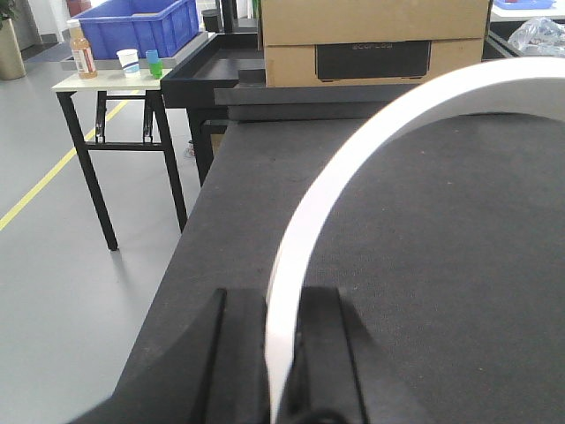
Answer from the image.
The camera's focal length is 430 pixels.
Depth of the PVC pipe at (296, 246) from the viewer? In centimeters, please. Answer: 10.4 centimeters
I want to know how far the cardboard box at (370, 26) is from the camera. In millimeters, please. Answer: 910 millimeters
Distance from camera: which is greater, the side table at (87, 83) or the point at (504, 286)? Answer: The side table at (87, 83)
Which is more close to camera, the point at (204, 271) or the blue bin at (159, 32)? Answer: The point at (204, 271)
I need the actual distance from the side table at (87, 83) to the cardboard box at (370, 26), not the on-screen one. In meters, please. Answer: 1.013 meters
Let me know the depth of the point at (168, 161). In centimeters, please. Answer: 159.7 centimeters
